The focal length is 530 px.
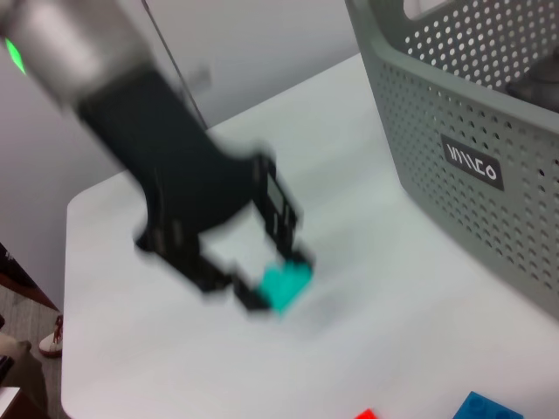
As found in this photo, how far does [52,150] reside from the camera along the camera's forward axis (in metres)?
0.788

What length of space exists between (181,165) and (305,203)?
0.252 metres

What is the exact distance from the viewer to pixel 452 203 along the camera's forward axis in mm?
375

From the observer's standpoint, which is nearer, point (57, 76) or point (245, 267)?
point (57, 76)

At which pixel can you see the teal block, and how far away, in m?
(283, 285), 0.341 m

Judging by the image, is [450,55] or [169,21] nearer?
[450,55]

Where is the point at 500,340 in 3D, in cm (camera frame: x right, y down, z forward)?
(13.5, 8.0, 33.6)

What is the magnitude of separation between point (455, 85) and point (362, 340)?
184mm

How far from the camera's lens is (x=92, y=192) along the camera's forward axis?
73.3cm

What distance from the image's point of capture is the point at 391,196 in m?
0.486

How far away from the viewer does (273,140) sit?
65.7 cm

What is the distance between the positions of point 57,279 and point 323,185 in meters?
0.602

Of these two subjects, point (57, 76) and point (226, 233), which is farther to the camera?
point (226, 233)

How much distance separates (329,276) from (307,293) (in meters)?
0.024

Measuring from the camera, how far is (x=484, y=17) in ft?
1.567

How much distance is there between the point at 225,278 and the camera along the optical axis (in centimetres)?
32.7

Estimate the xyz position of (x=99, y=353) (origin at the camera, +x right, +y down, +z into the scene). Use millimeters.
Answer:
(-163, 124, 467)

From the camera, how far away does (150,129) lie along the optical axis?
10.95 inches
